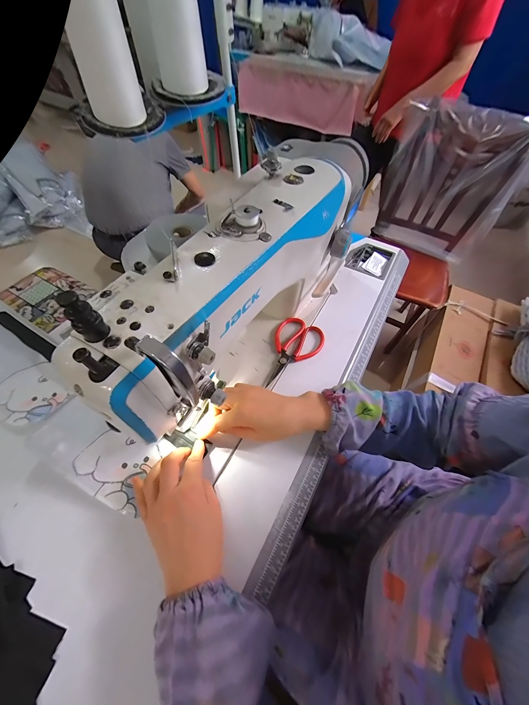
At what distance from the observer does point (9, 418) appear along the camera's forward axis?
37.4 cm

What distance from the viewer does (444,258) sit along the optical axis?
1.174m

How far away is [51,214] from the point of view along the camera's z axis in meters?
1.797

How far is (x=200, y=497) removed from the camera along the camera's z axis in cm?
29.0

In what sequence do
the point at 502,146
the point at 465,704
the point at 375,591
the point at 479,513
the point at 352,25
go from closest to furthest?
1. the point at 465,704
2. the point at 479,513
3. the point at 375,591
4. the point at 502,146
5. the point at 352,25

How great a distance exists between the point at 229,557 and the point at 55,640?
18.5cm

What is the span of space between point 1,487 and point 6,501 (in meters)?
0.022

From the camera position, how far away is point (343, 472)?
484 mm

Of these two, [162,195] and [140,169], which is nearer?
[140,169]

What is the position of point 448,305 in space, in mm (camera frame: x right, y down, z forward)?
(754, -192, 1037)

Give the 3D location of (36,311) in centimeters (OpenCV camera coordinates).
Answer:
(-45.1, -8.1, 50.1)

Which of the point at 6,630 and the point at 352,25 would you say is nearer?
the point at 6,630

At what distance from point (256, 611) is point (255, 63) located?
2575 millimetres

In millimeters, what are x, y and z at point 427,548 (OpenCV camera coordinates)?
(166, 201, 259)

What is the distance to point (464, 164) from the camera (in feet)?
3.052

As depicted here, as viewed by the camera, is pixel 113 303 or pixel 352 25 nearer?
pixel 113 303

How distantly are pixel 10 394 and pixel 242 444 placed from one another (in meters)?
0.367

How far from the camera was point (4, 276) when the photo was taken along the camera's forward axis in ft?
5.671

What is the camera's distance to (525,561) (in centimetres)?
18.9

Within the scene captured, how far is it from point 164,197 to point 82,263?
1081mm

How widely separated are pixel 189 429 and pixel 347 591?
337 millimetres

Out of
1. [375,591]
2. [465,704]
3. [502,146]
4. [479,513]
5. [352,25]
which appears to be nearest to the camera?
[465,704]

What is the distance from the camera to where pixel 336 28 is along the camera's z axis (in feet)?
5.176
